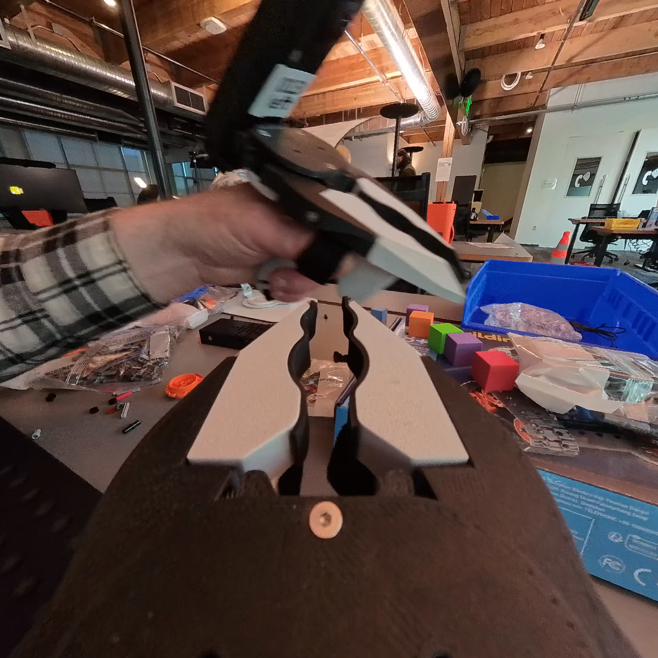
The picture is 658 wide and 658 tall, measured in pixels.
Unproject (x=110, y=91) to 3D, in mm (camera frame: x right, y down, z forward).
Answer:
(-3292, -3581, 4160)

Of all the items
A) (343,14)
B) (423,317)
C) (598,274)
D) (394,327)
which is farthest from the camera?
(598,274)

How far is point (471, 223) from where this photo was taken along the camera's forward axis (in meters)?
3.612

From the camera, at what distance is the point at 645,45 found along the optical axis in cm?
397.8

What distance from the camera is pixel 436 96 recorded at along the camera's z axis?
4.904m

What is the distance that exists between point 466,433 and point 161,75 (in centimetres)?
726.7

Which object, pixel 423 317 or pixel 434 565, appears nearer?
pixel 434 565

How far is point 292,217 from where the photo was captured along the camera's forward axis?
5.97 inches

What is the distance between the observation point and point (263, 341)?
0.332 feet

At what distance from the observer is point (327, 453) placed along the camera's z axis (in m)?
0.249

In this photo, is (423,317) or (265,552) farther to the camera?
(423,317)

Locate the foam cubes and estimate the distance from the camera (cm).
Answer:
(493, 370), 22.6 cm

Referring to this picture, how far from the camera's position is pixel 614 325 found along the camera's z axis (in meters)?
0.421

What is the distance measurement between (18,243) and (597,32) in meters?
7.190

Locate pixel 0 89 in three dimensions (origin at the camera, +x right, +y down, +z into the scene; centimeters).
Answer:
(-443.4, -322.4, 372.3)

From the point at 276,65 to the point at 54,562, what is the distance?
29.3cm

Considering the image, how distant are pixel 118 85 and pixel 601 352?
20.639 feet

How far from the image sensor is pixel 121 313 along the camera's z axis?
0.217m
